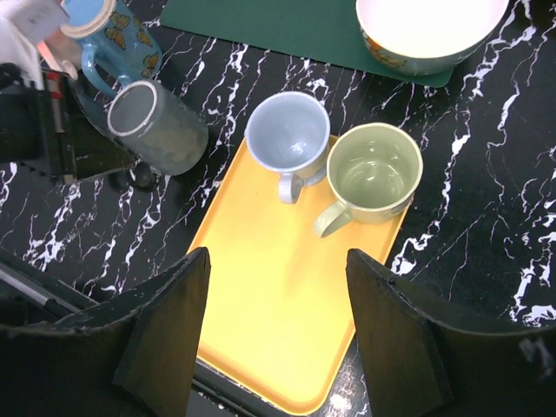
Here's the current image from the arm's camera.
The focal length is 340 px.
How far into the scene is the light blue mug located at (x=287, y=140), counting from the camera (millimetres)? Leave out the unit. 387
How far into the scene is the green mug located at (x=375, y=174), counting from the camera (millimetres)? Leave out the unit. 397
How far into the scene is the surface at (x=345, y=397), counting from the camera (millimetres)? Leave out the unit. 360
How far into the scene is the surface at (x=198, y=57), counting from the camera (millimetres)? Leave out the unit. 506
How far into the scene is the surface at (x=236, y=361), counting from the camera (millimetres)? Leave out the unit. 392
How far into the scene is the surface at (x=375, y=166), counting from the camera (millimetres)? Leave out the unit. 397
